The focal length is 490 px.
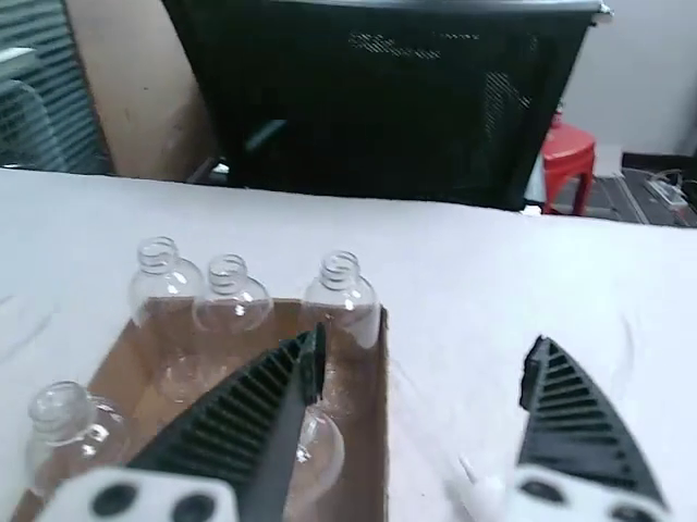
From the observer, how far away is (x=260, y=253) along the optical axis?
435 mm

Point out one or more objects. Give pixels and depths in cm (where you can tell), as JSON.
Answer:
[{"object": "red stool", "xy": [569, 152], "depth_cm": 127.2}, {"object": "black mesh chair", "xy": [381, 99]}]

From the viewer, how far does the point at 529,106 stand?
0.523 meters

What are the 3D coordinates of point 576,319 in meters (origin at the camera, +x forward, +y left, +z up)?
(0.375, -0.166, -0.044)

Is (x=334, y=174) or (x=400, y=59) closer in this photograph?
(x=400, y=59)

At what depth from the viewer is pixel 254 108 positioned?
60.3 centimetres

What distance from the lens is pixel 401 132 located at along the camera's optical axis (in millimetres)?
573

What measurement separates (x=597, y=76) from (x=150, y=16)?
138.3 cm

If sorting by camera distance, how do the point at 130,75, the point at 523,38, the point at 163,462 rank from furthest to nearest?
the point at 130,75 → the point at 523,38 → the point at 163,462

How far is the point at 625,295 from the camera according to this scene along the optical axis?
39.8 cm

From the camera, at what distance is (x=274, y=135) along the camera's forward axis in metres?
0.630

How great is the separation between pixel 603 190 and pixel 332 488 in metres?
1.795

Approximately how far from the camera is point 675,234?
468mm

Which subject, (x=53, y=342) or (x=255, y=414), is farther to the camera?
(x=53, y=342)

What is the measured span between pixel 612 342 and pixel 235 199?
36.6 centimetres

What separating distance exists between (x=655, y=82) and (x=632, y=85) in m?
0.071

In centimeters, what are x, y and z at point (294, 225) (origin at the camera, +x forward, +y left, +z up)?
(47.0, 6.2, 3.4)

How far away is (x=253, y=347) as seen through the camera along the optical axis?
0.890ft
